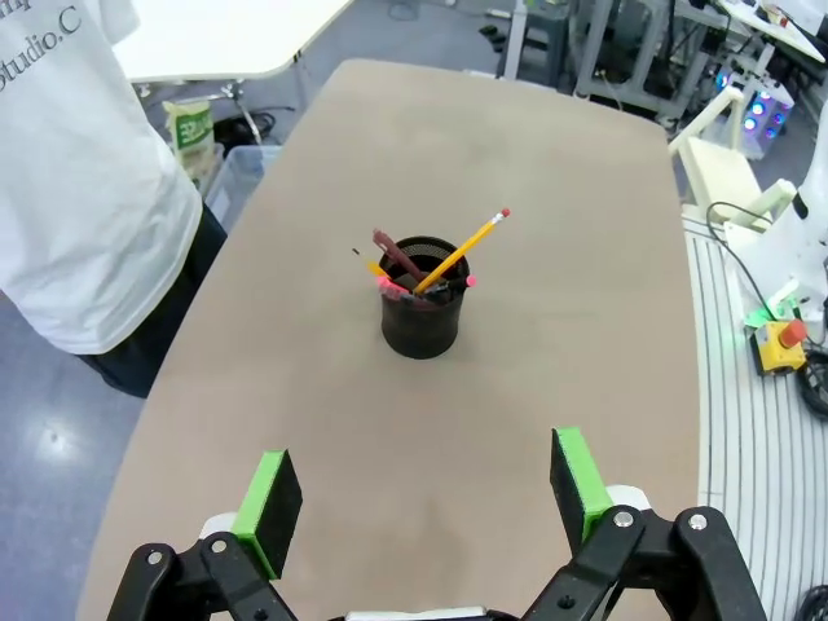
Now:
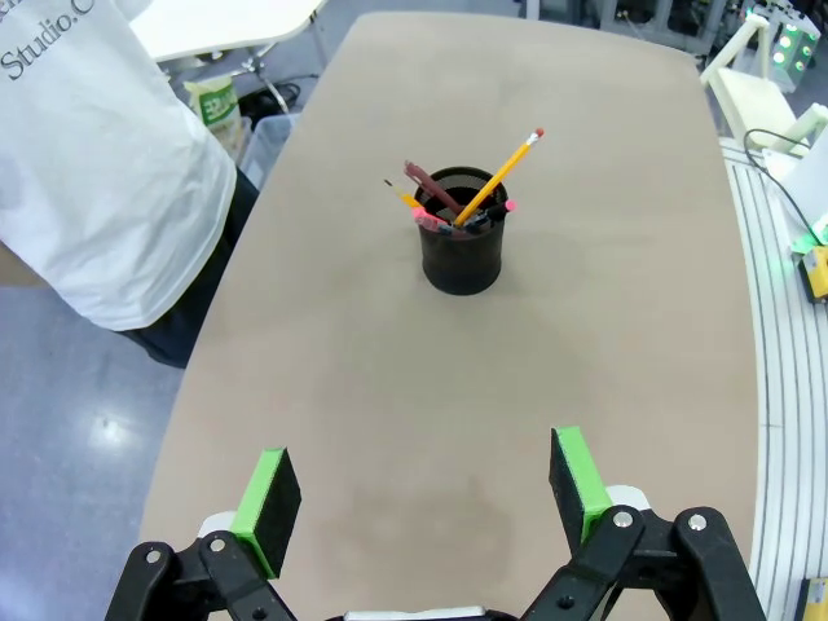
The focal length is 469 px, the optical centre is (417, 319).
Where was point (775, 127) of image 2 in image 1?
[739, 200]
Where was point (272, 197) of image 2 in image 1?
[236, 242]
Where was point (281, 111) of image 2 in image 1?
[254, 142]
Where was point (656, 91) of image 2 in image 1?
[624, 163]
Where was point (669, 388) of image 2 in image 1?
[611, 461]
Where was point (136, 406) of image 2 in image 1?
[84, 425]
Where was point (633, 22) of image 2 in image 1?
[609, 82]
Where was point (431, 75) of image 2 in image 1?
[404, 131]
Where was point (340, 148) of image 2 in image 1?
[308, 198]
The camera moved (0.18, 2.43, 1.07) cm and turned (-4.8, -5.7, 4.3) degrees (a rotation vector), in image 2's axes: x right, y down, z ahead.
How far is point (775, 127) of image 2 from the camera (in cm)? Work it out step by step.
In image 1: (739, 200)
Lens distortion: too large to triangulate
Depth ≈ 80.3 cm
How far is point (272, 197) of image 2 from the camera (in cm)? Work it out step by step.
In image 1: (236, 242)
Lens distortion: too large to triangulate
Depth ≈ 55.2 cm
